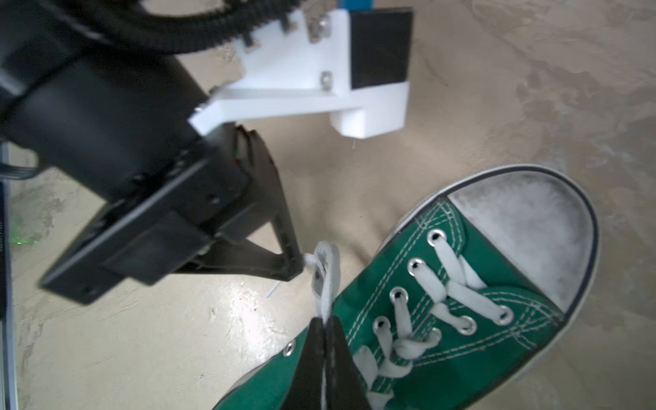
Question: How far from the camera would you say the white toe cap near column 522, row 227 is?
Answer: Roughly 4.5 in.

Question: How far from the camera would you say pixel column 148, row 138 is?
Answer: Roughly 2.9 in.

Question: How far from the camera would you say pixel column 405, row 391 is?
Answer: Roughly 4.6 in.

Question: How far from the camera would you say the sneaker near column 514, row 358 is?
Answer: Roughly 4.4 in.

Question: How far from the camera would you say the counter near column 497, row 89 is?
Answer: Roughly 7.1 in.

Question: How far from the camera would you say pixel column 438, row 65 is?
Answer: Roughly 7.9 in.

